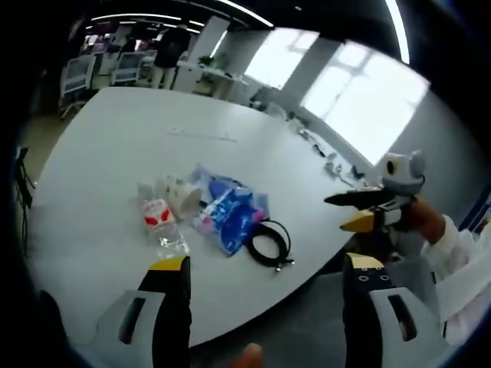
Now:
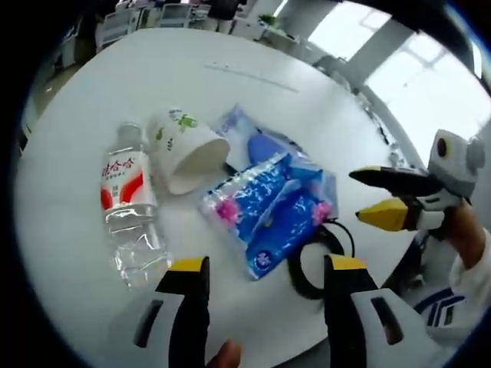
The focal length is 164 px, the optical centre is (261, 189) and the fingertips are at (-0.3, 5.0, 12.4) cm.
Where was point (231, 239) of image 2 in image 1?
[212, 238]
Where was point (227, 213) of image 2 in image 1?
[208, 225]
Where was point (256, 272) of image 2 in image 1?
[229, 251]
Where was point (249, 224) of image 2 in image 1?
[220, 227]
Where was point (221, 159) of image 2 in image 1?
[198, 198]
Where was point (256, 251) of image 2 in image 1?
[227, 241]
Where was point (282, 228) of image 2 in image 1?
[236, 228]
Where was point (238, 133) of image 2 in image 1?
[202, 182]
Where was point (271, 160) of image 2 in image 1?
[224, 194]
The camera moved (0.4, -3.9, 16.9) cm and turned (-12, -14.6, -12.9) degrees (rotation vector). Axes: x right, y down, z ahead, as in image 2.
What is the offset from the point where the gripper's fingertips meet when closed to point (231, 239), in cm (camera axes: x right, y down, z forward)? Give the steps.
Match in image 1: (212, 238)
Lens distortion: small
Without the rotation = (212, 238) rotated by (12, 14.6, 12.9) degrees = (251, 194)
Shift in y = 194 - 239 = -45 px
Pixels from centre = 194 - 189 = 5 px
Depth = (focal length * move down - pixels from centre * move ahead) / shift = (164 * (-3.9) - 5 * 16.9) / (-45) = (-639.6 - 84.5) / (-45) = -724.1 / (-45) = 16.1 cm
Right of the camera: about -3.1 cm
Down from the camera: about 5.2 cm
Offset = (right, down, depth) - fingertips = (-3.1, 5.2, 16.1) - (-0.3, 5.0, 12.4) = (-2.8, 0.2, 3.7) cm
Between the fingers? no
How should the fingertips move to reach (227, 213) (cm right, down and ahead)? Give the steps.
Match in image 1: (208, 225)
Lens distortion: small
Without the rotation = (208, 225) rotated by (12, 14.6, 12.9) degrees = (249, 182)
Shift in y = 182 - 213 = -31 px
Pixels from centre = 182 - 189 = -7 px
Depth = (focal length * move down - pixels from centre * move ahead) / shift = (164 * (-3.9) - (-7) * 16.9) / (-31) = (-639.6 - (-118.3)) / (-31) = -521.3 / (-31) = 16.8 cm
Right of the camera = (x - centre x) * depth / focal length = (227 - 261) * 16.8 / 164 = -3.5 cm
Down from the camera = (y - centre y) * depth / focal length = (213 - 189) * 16.8 / 164 = 2.5 cm
Offset = (right, down, depth) - fingertips = (-3.5, 2.5, 16.8) - (-0.3, 5.0, 12.4) = (-3.2, -2.5, 4.4) cm
Between the fingers? no
